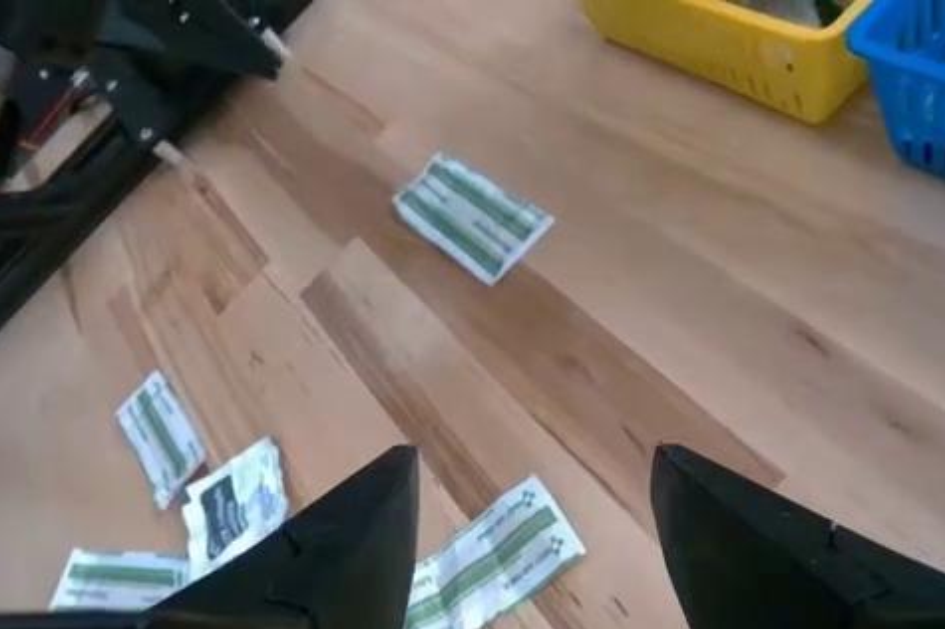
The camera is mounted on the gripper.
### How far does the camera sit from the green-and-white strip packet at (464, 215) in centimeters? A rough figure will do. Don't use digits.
Thirty-one centimetres

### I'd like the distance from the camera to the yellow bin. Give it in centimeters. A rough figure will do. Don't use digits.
Twenty-two centimetres

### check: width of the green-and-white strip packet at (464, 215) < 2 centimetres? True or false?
False

